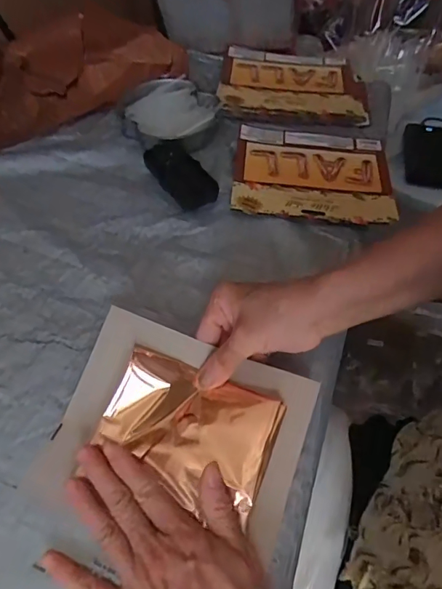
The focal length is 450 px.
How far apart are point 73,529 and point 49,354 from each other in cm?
15.2

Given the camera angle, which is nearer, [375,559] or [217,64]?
[375,559]

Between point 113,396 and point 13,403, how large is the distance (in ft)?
0.297

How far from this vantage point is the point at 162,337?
1.279 feet

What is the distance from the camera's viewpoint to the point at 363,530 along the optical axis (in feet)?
1.317

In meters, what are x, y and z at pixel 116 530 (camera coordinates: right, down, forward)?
(-0.074, 0.167, 0.320)

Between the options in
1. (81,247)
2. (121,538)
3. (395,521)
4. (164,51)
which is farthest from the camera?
(164,51)

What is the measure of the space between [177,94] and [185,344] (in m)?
0.414

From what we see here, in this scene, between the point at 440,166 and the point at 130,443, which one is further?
the point at 440,166

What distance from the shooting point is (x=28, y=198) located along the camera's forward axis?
0.533 metres

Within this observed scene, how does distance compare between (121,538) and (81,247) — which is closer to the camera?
(121,538)

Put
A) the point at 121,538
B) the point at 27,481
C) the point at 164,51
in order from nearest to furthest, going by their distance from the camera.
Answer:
1. the point at 121,538
2. the point at 27,481
3. the point at 164,51

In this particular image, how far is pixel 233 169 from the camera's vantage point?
56.4 centimetres

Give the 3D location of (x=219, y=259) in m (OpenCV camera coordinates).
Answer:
(-0.002, -0.039, 0.488)

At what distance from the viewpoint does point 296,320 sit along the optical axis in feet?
1.175

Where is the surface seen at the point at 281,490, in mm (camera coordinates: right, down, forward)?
(47, 153, 355)

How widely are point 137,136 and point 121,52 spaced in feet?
0.646

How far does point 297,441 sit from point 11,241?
14.49 inches

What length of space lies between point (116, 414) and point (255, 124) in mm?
441

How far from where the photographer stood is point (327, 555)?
0.436 metres

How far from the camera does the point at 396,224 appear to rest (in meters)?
0.513

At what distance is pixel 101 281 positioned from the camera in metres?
0.466

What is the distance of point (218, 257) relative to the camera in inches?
19.31
